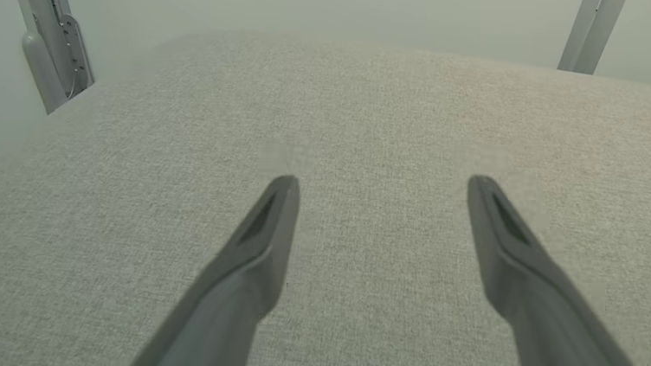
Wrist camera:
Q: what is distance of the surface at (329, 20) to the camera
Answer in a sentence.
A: Looking through the camera, the surface at (329, 20) is about 78.7 centimetres away.
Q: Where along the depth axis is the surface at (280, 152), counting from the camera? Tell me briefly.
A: The surface at (280, 152) sits 30.2 centimetres from the camera.
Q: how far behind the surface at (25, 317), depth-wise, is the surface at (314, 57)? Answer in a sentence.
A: Along the viewing axis, the surface at (314, 57) lies beyond the surface at (25, 317) by 23.0 centimetres.
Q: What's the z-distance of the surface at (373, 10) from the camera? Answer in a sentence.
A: The surface at (373, 10) has a depth from the camera of 76.0 centimetres.
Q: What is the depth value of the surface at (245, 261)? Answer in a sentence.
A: The distance between the camera and the surface at (245, 261) comes out to 8.0 centimetres.
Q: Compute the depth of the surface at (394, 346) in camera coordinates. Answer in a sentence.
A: The surface at (394, 346) appears at a camera distance of 20.1 centimetres.
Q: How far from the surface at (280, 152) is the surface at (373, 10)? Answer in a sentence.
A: The distance from the surface at (373, 10) to the surface at (280, 152) is 55.9 centimetres.
